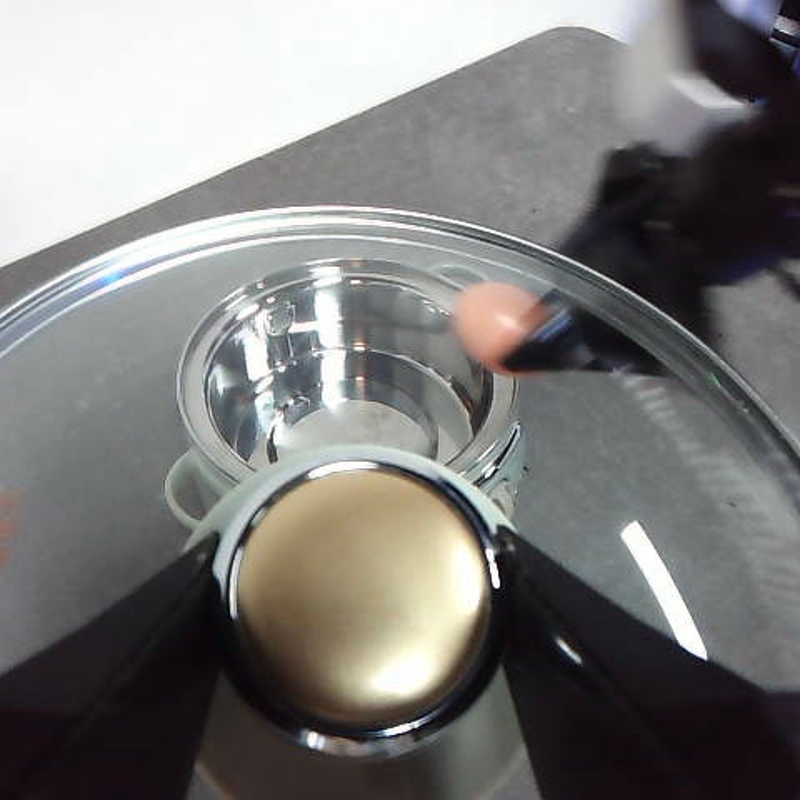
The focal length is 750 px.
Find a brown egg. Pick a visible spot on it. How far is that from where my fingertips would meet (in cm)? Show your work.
Where the fingertips would meet: at (358, 553), depth ≈ 13.3 cm
Brown egg: at (497, 315), depth ≈ 23.7 cm
Ahead = object depth - fingertip depth = 23.7 - 13.3 = 10.4 cm
Right of the fingertips ≈ 4.4 cm
Down from the fingertips ≈ -5.4 cm
Distance = √(ahead² + right² + down²) = √(10.4² + 4.4² + (-5.4)²) = 12.5 cm
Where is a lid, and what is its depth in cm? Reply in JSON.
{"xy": [667, 487], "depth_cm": 61.7}
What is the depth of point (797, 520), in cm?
18.7
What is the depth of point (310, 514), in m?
0.11
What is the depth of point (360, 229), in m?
0.23
